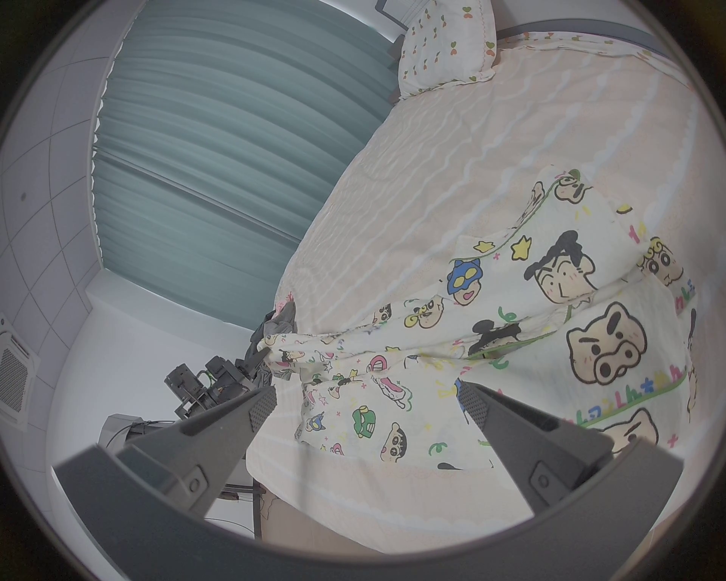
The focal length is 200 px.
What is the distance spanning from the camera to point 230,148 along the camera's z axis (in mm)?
1058

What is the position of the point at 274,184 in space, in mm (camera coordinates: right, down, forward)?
(-681, -822, 1321)

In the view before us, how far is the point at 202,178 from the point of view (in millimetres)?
1149

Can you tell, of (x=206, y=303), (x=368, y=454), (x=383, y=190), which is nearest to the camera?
(x=368, y=454)

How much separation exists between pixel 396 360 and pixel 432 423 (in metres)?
0.080

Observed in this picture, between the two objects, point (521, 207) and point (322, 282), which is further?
point (322, 282)

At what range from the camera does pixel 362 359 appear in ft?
0.886

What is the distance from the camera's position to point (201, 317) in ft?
6.949

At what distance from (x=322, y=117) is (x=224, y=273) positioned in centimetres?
170.7

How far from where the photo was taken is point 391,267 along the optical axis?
0.323m

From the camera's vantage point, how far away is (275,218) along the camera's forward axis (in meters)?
1.516

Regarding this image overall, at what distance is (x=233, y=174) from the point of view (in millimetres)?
1199

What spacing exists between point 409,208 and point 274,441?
74.4 centimetres

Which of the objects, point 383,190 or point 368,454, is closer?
point 368,454

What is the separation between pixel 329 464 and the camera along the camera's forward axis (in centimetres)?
25.9

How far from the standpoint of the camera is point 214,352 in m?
2.026

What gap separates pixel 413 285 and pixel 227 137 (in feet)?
5.501

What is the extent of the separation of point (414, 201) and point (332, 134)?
1259mm

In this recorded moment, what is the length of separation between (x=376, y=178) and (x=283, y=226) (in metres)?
1.264

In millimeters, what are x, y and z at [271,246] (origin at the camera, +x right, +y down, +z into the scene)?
(-832, -407, 1674)

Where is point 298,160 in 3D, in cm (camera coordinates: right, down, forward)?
(-46.8, -95.4, 122.9)

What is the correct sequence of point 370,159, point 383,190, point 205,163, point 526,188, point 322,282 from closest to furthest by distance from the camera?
point 526,188 → point 383,190 → point 322,282 → point 370,159 → point 205,163

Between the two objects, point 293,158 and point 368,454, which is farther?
point 293,158
